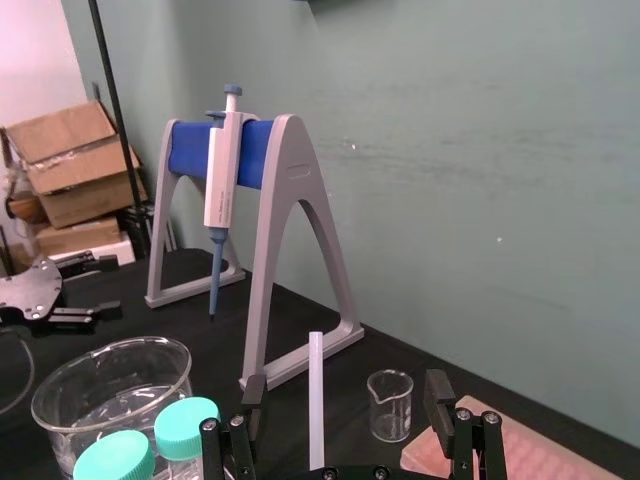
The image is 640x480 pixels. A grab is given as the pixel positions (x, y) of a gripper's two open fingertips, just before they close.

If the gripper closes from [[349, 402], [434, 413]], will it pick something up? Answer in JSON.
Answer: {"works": true}

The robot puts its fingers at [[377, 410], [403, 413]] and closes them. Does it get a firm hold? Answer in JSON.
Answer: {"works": false, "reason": "too_narrow"}

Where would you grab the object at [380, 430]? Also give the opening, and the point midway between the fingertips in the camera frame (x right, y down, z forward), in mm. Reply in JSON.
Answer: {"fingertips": [[356, 409], [425, 413]], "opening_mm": 61, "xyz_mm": [59, 146, 347]}

